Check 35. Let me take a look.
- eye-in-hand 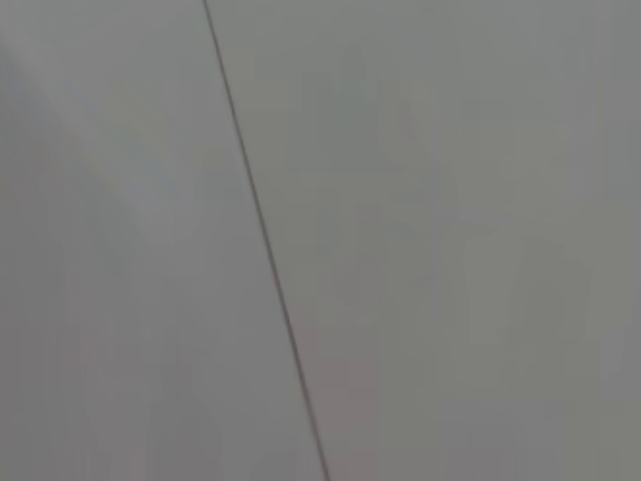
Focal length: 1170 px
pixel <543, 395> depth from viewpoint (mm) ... 622
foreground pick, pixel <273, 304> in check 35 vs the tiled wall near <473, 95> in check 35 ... tiled wall near <473, 95> in check 35
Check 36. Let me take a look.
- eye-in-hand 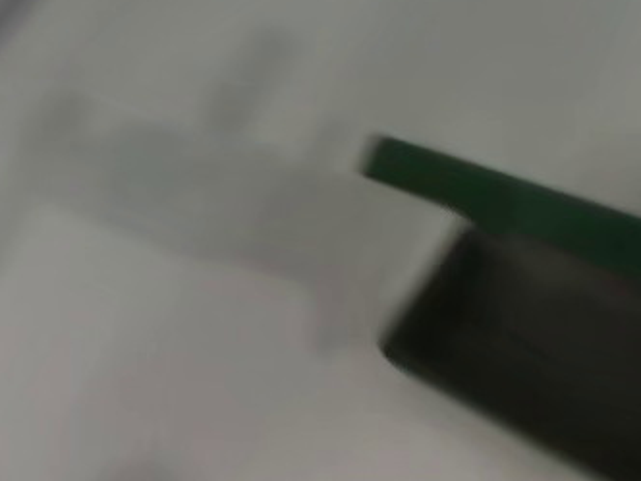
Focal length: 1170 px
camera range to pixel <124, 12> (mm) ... 785
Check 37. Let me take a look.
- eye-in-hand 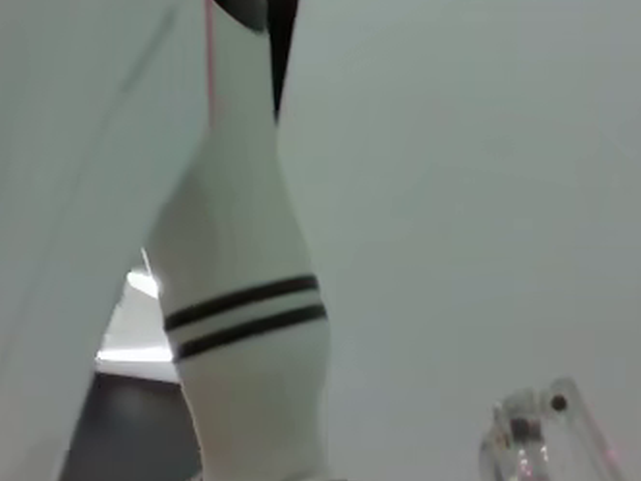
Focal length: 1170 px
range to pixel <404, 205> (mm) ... 816
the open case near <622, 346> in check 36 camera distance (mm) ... 399
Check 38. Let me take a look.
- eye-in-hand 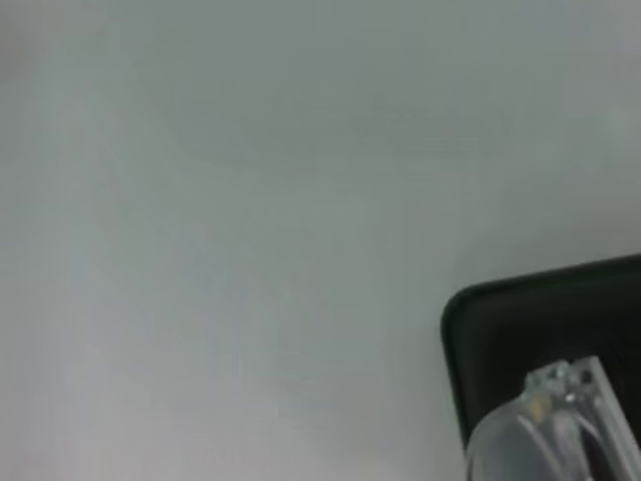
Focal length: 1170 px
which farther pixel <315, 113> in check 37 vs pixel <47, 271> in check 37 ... pixel <315, 113> in check 37
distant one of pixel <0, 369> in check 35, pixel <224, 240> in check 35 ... pixel <0, 369> in check 35
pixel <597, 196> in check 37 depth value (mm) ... 797
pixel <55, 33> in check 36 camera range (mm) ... 829
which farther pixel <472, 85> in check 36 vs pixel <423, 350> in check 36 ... pixel <472, 85> in check 36
